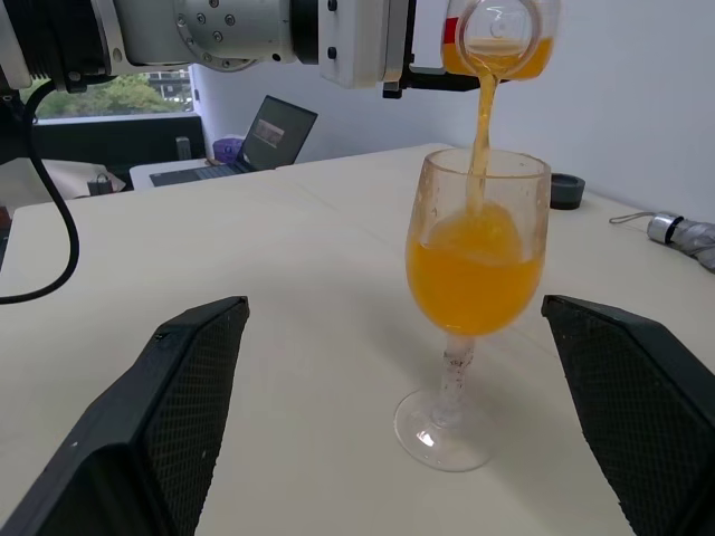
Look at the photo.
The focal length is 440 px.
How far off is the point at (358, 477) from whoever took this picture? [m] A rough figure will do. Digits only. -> 0.25
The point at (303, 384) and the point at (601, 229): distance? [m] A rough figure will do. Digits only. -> 0.45
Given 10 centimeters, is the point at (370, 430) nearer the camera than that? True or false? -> false
